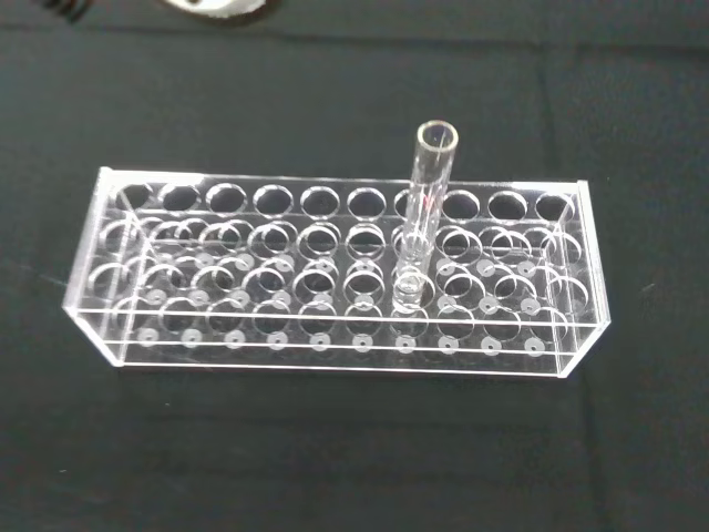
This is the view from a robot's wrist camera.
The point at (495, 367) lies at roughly 37.3 cm from the camera.
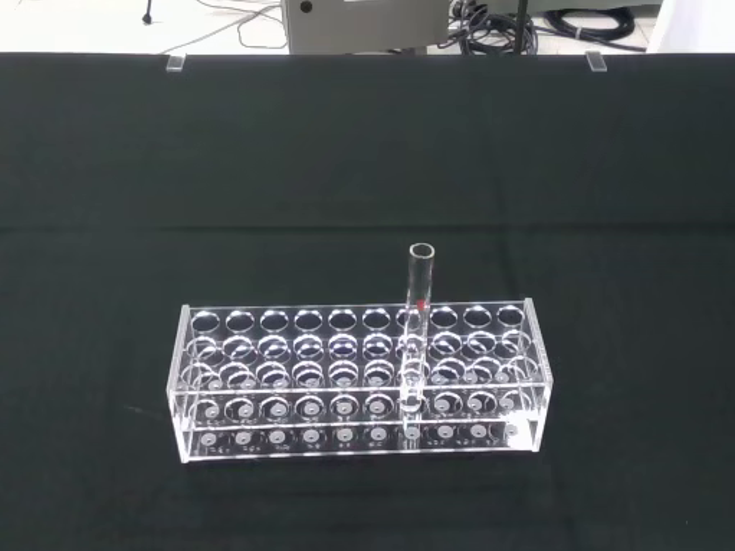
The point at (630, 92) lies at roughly 100.5 cm from the camera.
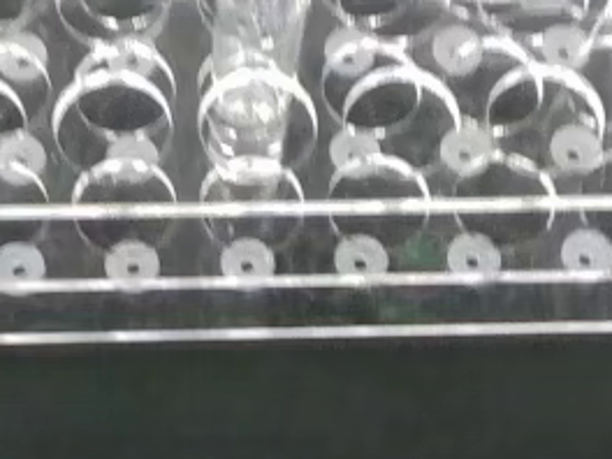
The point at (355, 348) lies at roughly 29.4 cm from the camera.
